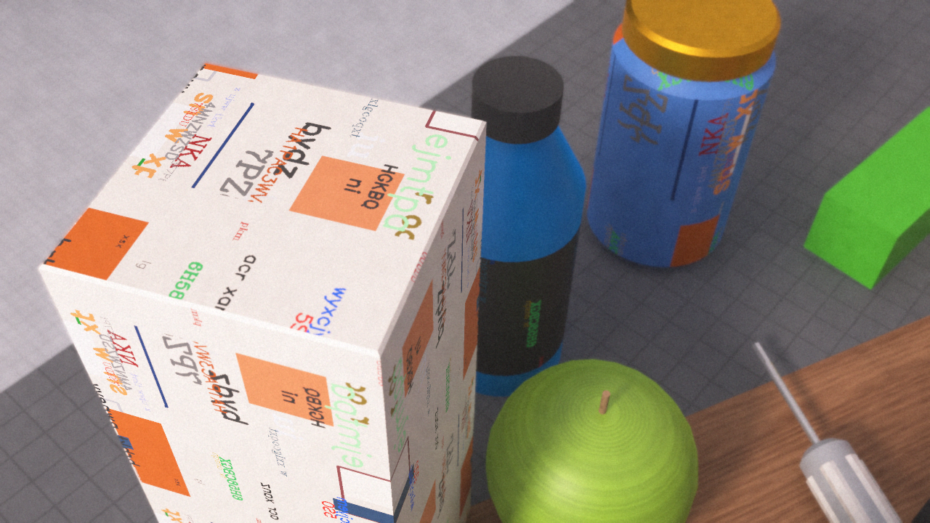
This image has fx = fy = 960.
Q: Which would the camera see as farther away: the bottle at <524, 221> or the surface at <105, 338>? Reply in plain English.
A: The bottle at <524, 221> is the farther one.
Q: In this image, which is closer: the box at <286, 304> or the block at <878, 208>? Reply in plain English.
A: The box, I think.
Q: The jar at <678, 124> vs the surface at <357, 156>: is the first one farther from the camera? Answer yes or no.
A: Yes
